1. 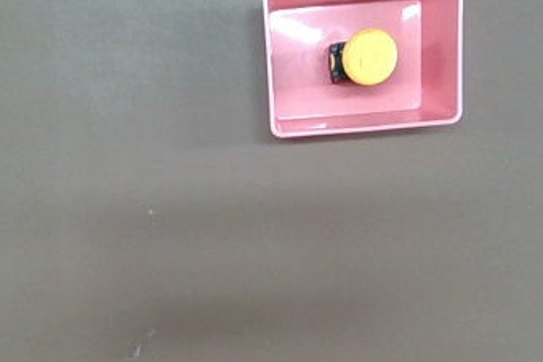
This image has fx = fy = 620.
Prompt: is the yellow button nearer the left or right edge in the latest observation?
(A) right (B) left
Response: A

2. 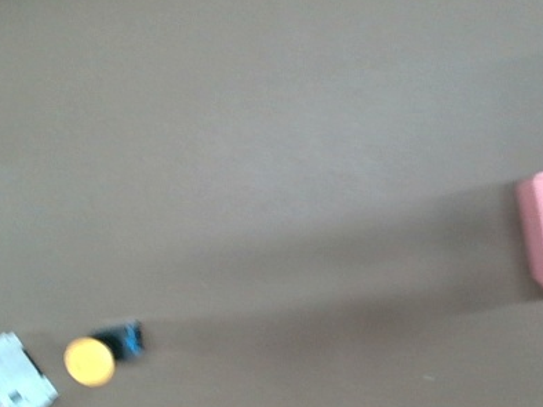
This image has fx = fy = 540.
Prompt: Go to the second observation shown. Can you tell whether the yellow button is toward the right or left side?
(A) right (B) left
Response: B

